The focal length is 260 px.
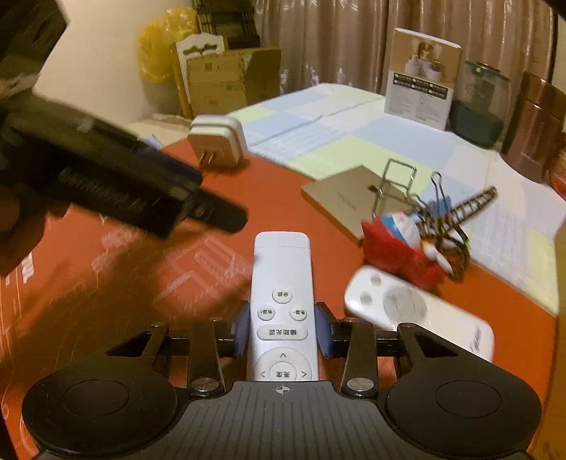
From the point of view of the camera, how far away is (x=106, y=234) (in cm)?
21.8

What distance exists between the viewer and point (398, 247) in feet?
0.516

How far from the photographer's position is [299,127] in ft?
1.243

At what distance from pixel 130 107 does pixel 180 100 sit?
1.270ft

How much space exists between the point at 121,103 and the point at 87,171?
64.30 inches

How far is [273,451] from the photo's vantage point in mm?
38

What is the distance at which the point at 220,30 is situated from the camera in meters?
1.250

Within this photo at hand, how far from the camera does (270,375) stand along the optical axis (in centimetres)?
11.3

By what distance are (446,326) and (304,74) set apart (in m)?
1.728

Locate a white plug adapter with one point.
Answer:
(218,142)

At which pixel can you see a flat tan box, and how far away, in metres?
[347, 198], 0.241 metres

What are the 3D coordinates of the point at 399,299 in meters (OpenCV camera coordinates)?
(0.075, 0.035, 0.155)

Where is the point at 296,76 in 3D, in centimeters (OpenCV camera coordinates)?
(9.3, -109.5, 147.9)

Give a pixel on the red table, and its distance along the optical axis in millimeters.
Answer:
(106,283), 179 millimeters

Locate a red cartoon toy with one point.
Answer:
(403, 244)

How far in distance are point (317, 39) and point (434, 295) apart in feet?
5.390

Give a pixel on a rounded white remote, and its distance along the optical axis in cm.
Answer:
[417,311], 14.8 cm

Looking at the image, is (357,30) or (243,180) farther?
(357,30)

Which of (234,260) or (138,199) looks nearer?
(138,199)

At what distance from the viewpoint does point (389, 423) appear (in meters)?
0.043

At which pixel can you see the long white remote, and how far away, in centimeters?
[282, 308], 13.5 centimeters

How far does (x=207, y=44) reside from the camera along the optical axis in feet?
3.608

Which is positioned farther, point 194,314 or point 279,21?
point 279,21
